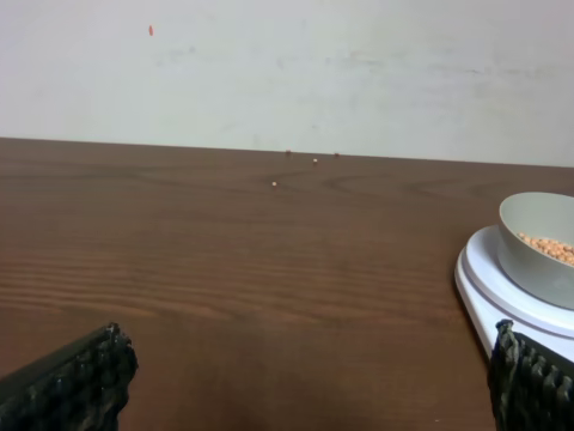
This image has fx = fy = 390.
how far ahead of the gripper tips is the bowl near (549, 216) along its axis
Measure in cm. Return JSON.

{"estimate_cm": 25.0}

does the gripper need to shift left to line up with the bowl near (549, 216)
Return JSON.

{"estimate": false}

